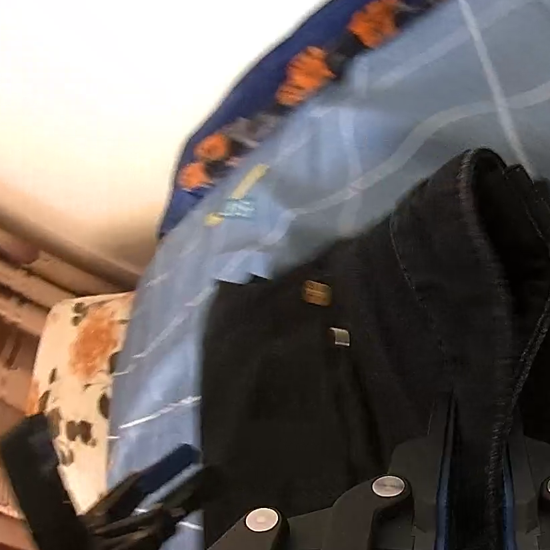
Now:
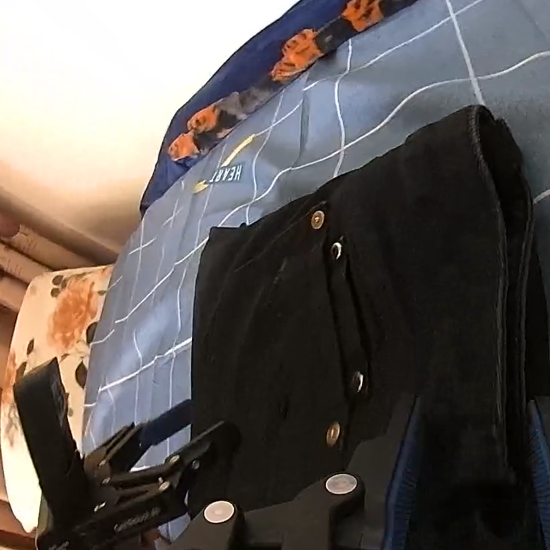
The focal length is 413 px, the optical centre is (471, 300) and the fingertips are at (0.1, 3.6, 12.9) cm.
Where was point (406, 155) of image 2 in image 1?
[396, 224]
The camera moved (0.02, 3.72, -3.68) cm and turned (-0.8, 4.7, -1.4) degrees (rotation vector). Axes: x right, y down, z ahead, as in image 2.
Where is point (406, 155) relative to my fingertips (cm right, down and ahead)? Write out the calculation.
In image 1: (396, 224)
Lens distortion: too large to triangulate
Depth by eye ≈ 17.9 cm
Right of the camera ≈ -3.0 cm
Down from the camera ≈ -6.6 cm
Offset = (right, down, depth) − fingertips = (-3.0, -6.6, 17.9) − (0.1, 3.6, 12.9) = (-3.1, -10.2, 5.0) cm
Would closing now pinch that exact spot? no
